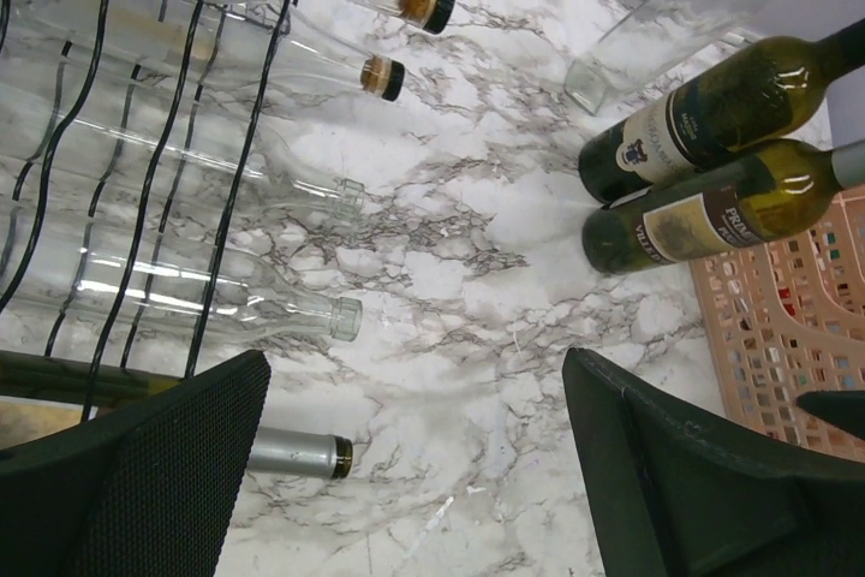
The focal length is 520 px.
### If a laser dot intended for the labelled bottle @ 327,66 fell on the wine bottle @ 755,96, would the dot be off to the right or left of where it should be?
right

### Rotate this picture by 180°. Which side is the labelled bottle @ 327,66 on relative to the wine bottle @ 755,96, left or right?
right

